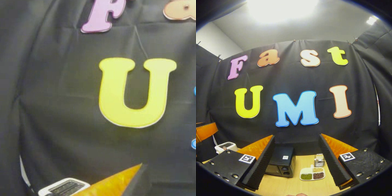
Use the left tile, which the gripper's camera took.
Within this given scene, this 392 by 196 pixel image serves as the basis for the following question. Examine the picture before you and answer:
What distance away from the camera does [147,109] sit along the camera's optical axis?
0.699 meters

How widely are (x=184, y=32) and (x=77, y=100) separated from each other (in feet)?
2.031

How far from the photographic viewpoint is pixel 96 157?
2.580 feet

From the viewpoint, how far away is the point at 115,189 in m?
0.108

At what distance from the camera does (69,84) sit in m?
0.875

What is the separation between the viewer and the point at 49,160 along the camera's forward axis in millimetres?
918

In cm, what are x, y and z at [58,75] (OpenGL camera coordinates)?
(-21.6, 12.3, -90.8)

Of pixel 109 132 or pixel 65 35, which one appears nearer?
pixel 109 132

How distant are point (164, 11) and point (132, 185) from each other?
2.947 feet

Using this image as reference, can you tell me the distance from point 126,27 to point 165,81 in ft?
1.295

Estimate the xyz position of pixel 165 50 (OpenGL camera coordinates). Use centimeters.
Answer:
(28.9, 24.7, -71.1)

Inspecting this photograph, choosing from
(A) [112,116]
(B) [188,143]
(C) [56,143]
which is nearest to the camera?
(B) [188,143]

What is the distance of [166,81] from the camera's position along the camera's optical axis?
67.9 centimetres

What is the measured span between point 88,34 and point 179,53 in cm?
50.3

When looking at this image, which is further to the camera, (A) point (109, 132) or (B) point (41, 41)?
(B) point (41, 41)

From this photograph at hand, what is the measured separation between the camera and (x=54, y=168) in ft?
2.981

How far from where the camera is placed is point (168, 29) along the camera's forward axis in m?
0.718

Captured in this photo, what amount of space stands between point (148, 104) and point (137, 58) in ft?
0.810

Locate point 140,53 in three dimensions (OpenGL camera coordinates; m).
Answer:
(0.188, 0.231, -0.764)

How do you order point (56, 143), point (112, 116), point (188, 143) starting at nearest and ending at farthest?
point (188, 143)
point (112, 116)
point (56, 143)

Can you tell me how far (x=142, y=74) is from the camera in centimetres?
74.5

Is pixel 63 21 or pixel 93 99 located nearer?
pixel 93 99

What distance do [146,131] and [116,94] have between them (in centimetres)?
22.0
